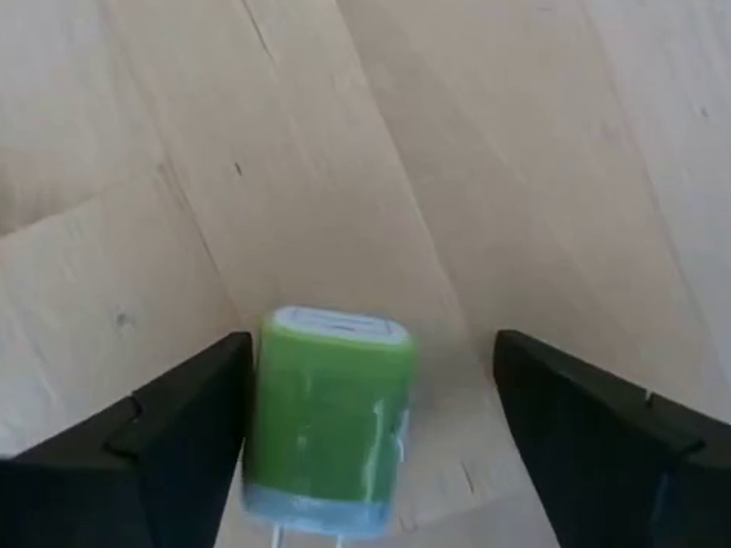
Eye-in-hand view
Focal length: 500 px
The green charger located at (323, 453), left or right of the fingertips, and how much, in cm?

left by 1.2

